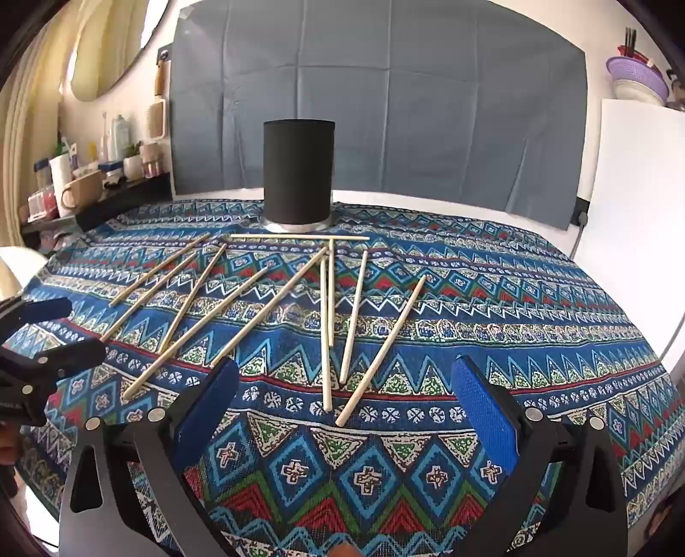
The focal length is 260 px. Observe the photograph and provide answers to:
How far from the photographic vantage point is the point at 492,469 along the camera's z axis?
0.347 ft

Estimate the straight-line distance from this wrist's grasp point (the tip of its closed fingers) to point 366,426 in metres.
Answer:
0.047

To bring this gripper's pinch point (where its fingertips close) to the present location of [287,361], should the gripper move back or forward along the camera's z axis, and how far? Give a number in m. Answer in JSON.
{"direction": "forward", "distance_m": 0.046}

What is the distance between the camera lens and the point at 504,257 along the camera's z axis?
1.175ft

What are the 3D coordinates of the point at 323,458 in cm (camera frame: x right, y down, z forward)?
(-1.0, 9.1, 11.8)

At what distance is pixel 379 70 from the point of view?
0.441 m

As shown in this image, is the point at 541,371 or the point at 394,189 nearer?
the point at 541,371

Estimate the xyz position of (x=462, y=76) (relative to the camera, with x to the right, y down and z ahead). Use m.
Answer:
(0.279, -0.486, 0.419)

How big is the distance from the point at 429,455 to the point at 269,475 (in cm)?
8.7

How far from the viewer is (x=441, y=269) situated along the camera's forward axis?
306 millimetres

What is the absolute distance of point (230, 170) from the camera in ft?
1.959

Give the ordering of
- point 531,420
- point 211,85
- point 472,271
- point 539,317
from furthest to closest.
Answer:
point 211,85, point 472,271, point 539,317, point 531,420

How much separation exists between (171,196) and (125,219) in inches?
9.49

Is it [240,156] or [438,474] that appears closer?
[438,474]

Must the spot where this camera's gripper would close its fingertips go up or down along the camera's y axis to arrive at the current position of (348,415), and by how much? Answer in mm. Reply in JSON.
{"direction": "down", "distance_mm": 39}

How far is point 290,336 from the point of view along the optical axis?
192 mm

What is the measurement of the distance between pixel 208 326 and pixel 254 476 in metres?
0.132

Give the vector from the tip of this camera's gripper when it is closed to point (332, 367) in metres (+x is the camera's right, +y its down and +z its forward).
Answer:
(-0.007, 0.019, 0.045)

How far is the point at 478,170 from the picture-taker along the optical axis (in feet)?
1.772

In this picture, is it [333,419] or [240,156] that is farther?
[240,156]

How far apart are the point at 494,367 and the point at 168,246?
0.424 meters

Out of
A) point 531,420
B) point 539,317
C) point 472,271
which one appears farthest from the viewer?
point 472,271

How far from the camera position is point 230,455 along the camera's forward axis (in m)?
0.112

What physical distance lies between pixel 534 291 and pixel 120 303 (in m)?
0.488

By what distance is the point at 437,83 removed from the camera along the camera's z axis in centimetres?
44.0

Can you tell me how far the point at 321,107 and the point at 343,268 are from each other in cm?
44.4

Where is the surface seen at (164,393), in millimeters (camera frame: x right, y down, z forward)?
(-119, 72, 137)
